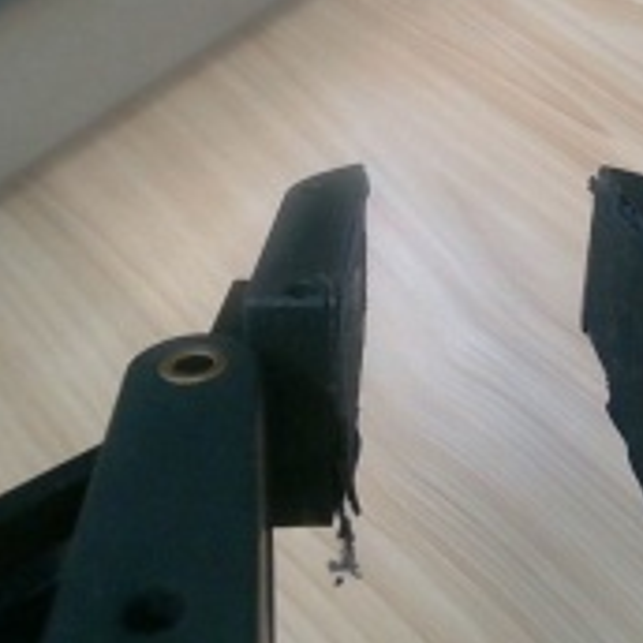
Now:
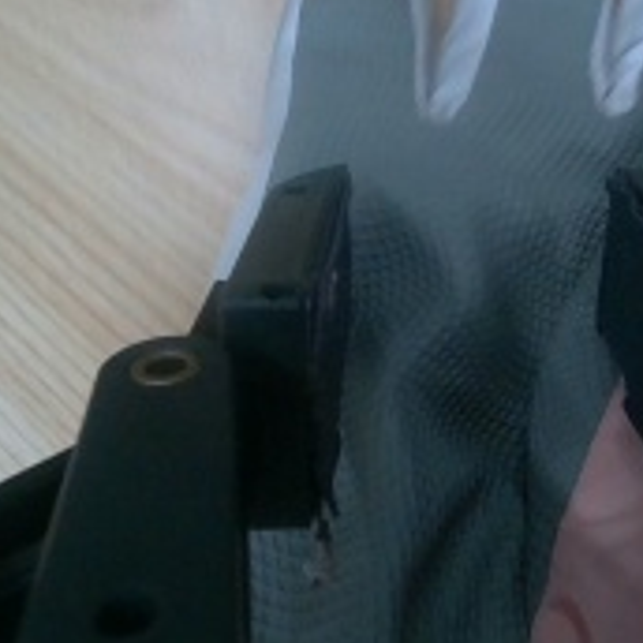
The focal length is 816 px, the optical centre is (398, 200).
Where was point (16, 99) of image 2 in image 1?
[587, 425]
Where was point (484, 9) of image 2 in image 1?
out of view
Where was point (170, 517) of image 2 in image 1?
on the gripper
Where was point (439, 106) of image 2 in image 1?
out of view
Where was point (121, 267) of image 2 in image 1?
out of view
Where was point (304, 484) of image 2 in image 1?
on the gripper
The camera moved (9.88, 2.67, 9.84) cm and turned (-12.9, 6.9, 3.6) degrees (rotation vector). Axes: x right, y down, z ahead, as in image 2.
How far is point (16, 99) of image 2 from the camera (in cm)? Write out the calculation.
Match in image 1: (587, 425)
Lens distortion: small
With the camera's turn undone = (587, 425) rotated by (12.9, -6.9, -3.6) degrees = (488, 225)
Parallax in x = 488 - 16 = 472 px
Pixels from centre = 488 - 398 = 90 px
Depth = (focal length * move right - pixels from centre * move ahead) / parallax = (816 * 9.88 - 90 * 9.84) / 472 = (8062.08 - 885.6) / 472 = 7176.48 / 472 = 15.2 cm
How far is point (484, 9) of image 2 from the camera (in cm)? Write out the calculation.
Match in image 1: out of view, so can't triangulate
Depth by eye: about 13.4 cm
